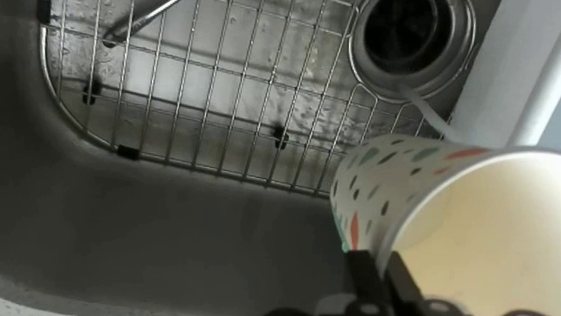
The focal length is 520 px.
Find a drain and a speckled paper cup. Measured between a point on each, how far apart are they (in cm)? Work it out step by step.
Drain: at (412, 36), depth ≈ 52.9 cm
Speckled paper cup: at (504, 222), depth ≈ 21.6 cm
Gap in the image plane ≈ 19.5 cm
Depth gap = 52.9 − 21.6 = 31.3 cm
Total distance = √(gap in the image plane² + depth gap²) = √(19.5² + 31.3²) = 36.9 cm
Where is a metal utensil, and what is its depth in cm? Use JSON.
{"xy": [115, 36], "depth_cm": 47.5}
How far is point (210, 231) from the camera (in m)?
0.491
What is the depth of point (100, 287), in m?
0.385
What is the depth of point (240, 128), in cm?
53.4
